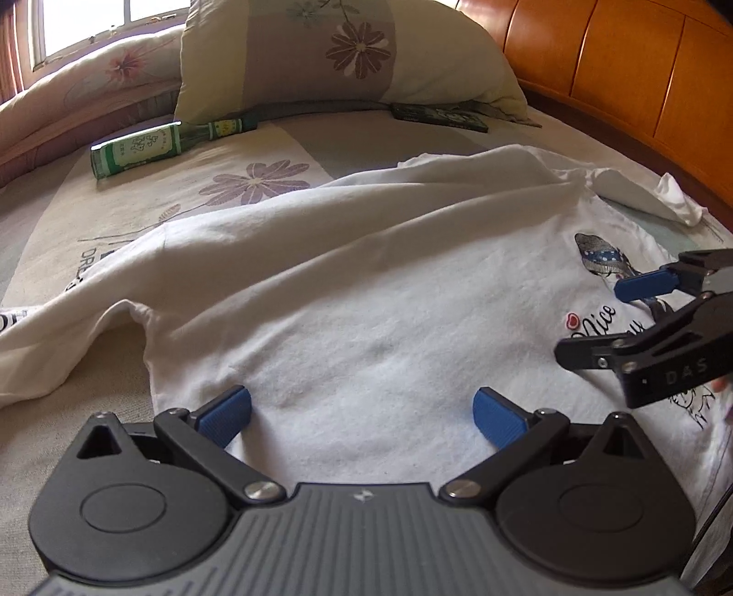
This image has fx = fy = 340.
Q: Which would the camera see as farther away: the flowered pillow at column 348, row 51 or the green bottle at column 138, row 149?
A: The flowered pillow
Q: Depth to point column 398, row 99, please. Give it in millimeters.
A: 506 mm
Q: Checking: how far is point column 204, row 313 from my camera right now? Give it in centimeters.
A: 17.0 cm
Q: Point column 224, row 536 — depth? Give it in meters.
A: 0.047 m
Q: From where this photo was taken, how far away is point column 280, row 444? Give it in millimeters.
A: 132 mm
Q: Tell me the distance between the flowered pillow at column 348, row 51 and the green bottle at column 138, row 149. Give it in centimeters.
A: 34.2 cm
